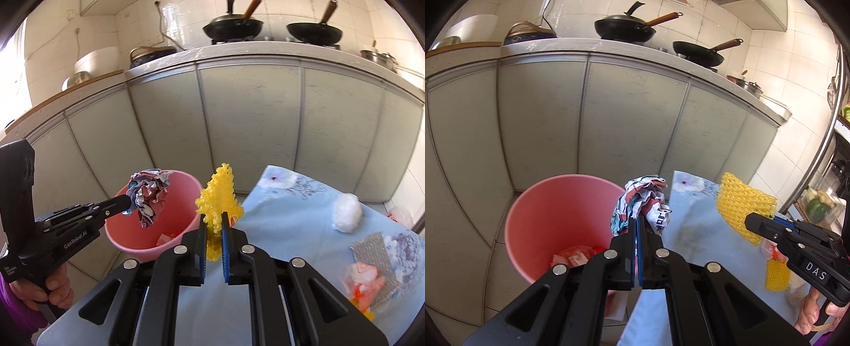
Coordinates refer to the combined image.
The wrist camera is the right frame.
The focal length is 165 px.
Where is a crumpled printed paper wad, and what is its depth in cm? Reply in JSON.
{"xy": [642, 202], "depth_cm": 13.6}
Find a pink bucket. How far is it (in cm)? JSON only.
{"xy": [552, 212], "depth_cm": 30.4}
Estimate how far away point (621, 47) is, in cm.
42.0
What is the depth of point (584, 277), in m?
0.06
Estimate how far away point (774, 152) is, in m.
0.81
